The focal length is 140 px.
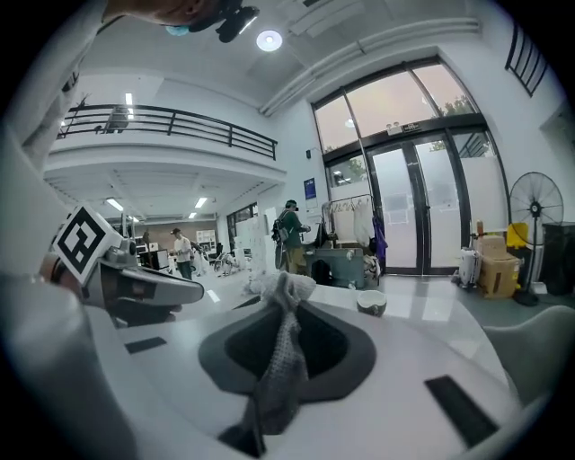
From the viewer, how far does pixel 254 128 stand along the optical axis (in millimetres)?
3072

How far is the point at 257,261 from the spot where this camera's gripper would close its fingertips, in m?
3.957

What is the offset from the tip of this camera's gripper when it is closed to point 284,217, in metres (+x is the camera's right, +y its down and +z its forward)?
(-0.097, -0.328, 2.222)

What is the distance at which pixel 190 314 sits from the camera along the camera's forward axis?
0.452 m

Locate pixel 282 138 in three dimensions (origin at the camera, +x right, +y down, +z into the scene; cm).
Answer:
(-22.0, -267.4, 336.0)

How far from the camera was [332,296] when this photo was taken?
55.6 cm

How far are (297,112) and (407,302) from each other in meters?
4.305

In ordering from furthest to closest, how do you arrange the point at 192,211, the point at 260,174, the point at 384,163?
1. the point at 192,211
2. the point at 260,174
3. the point at 384,163

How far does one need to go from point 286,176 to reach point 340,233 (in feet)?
6.515

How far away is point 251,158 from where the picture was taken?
265.0 cm

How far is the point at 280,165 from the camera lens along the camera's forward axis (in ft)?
10.780

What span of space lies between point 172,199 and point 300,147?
4294mm

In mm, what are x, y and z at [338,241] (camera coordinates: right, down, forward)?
(1035, 162, 2842)

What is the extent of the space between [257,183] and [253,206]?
3.541ft

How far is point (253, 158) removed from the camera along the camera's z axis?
270.5 centimetres

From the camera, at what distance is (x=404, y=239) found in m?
1.995

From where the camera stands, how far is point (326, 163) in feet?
9.473

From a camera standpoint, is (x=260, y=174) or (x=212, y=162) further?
(x=260, y=174)

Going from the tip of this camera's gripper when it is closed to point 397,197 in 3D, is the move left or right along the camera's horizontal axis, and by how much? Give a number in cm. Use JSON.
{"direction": "right", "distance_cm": 191.4}

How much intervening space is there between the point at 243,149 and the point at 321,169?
1.873 m

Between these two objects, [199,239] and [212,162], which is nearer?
[212,162]

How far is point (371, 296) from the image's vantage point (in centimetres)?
39.2

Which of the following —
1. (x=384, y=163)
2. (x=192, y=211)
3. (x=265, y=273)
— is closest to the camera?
(x=265, y=273)

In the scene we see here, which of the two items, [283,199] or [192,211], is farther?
[192,211]

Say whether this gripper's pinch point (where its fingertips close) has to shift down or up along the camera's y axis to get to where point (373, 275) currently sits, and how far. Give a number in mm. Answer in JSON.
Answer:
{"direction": "down", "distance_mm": 635}

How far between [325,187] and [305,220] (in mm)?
870

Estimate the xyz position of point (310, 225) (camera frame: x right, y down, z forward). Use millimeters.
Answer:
(450, -195, 3018)
